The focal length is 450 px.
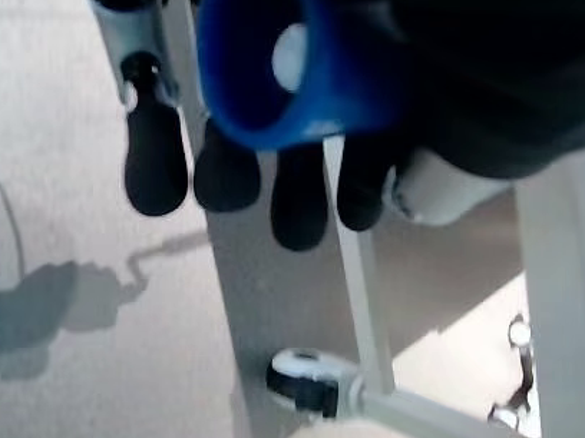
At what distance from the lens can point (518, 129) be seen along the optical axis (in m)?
0.074

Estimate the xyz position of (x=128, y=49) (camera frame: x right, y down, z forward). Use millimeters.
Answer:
(-40, -41, 114)

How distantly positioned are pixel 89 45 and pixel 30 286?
0.293 m

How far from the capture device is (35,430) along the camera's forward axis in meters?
0.472

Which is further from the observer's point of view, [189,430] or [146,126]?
[189,430]

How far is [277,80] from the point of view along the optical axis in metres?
0.107

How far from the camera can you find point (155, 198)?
117mm

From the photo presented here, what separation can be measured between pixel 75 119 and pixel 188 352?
1.047ft

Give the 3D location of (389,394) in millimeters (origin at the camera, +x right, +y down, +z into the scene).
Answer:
(121, 220, 543)

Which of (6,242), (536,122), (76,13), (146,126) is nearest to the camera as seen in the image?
(536,122)

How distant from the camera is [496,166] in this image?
8.4cm

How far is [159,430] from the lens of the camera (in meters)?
0.549

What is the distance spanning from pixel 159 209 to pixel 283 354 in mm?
572

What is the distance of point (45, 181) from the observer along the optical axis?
0.504 metres

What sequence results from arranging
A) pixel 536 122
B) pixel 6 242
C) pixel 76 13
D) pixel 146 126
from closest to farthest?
pixel 536 122
pixel 146 126
pixel 6 242
pixel 76 13

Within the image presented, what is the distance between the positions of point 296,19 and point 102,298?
49.8 centimetres

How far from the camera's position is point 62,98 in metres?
0.526

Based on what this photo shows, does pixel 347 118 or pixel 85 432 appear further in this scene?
pixel 85 432

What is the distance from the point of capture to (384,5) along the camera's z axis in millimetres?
90

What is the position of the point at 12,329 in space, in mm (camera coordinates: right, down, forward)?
(-301, 120, 469)

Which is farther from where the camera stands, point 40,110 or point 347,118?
point 40,110

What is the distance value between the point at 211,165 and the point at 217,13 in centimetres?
4.1

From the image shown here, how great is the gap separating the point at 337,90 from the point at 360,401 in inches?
20.98
